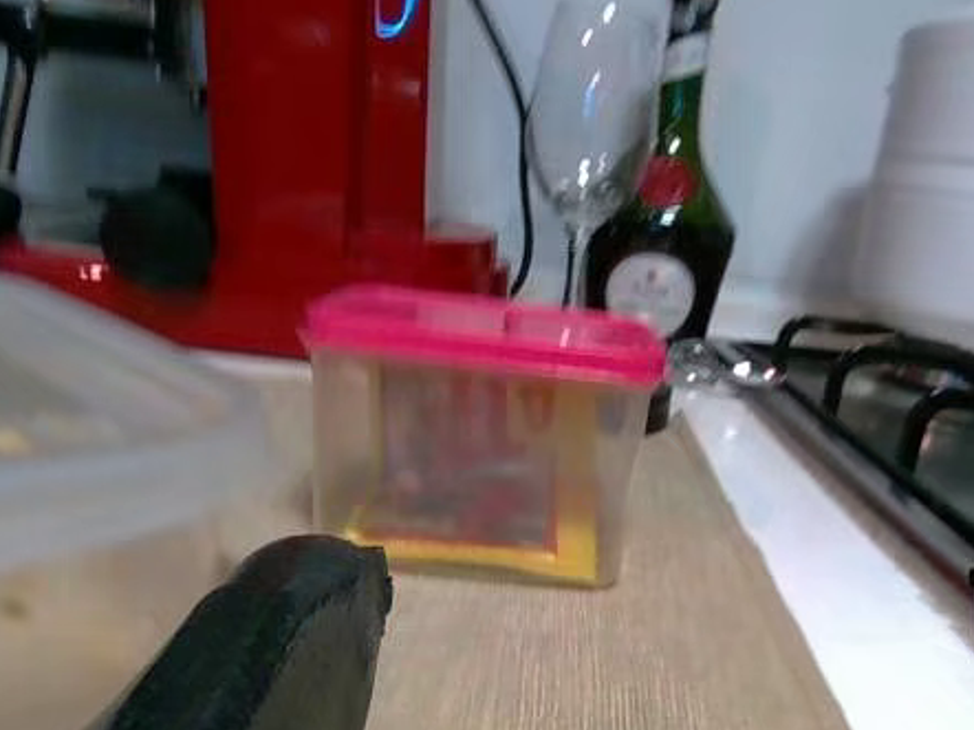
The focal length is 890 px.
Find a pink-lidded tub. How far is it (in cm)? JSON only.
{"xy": [485, 435], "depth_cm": 24.0}
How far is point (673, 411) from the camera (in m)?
0.41
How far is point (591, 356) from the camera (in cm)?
23.5
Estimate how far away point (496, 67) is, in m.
0.56
